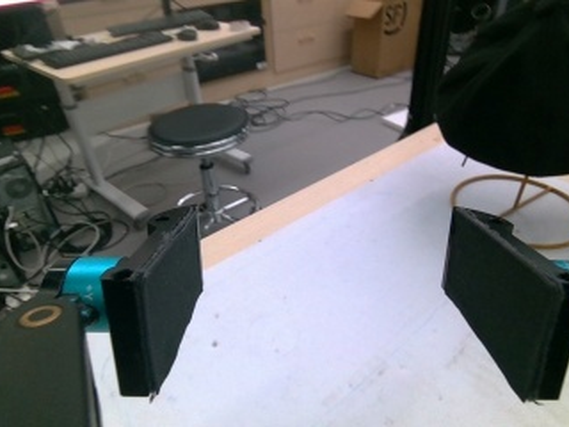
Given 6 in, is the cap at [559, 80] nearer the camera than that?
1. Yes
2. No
2
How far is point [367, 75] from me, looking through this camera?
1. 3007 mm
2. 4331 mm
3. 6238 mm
1
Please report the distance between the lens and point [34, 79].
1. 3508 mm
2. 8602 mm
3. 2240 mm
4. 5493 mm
3
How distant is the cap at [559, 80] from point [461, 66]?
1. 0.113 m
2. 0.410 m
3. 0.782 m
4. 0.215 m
1
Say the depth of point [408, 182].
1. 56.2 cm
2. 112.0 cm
1
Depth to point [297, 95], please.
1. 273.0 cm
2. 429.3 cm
1
